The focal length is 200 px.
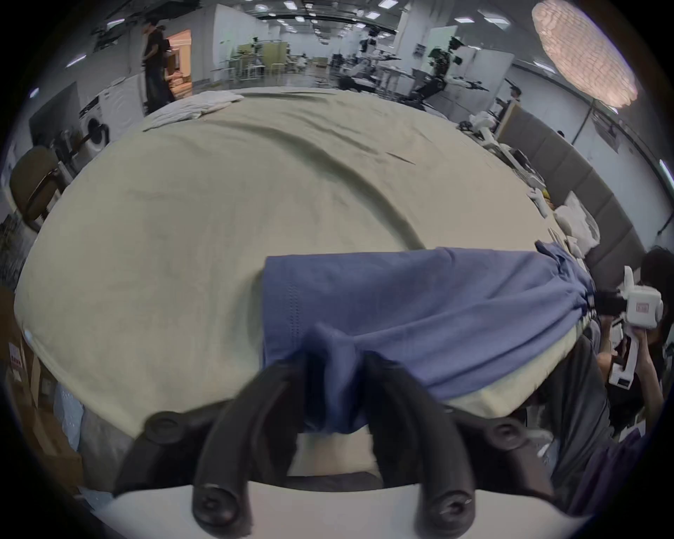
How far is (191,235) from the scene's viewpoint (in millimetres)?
151

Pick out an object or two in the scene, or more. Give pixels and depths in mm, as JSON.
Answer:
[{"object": "bed", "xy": [183, 238], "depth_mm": 148}, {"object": "blue shirt", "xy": [418, 309], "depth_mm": 153}]

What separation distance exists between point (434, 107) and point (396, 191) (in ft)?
14.424

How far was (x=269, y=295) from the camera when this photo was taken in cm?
13.9

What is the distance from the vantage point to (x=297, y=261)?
0.154 m

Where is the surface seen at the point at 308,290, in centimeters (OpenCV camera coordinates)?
(-2.1, 1.4, 14.1)

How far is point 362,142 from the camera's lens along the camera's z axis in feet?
0.990

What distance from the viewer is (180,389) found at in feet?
0.296

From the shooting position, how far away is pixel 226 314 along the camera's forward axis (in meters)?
0.125

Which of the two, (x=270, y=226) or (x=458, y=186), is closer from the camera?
(x=270, y=226)

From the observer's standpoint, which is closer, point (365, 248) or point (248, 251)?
point (248, 251)

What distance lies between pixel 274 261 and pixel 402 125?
0.540 metres

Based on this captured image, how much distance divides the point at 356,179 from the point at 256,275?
16.8cm

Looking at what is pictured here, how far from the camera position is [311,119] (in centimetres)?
33.5

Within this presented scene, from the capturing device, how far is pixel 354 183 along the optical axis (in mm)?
225

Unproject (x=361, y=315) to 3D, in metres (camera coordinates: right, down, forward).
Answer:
(0.017, 0.033, 0.143)

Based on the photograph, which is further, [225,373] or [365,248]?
[365,248]

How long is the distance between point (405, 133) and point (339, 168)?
0.310 meters
